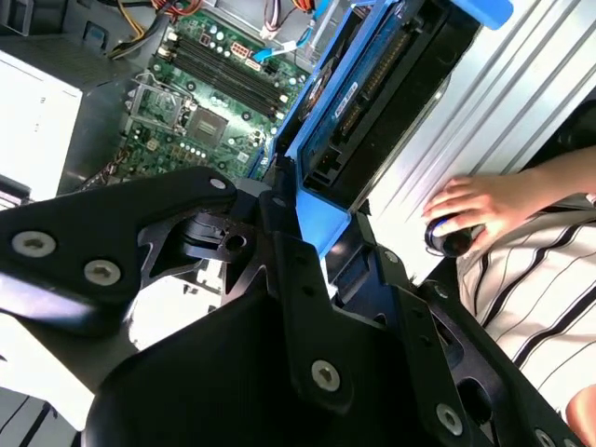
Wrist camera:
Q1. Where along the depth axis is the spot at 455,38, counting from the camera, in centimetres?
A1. approx. 11.8 cm

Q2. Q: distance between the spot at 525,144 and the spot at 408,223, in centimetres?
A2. approx. 19.0 cm

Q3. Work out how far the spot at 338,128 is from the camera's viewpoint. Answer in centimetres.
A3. approx. 13.4 cm

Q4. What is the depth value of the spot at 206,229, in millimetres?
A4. approx. 104 mm

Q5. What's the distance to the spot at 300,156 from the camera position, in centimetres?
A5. approx. 15.7 cm

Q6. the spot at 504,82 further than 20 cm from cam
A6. yes

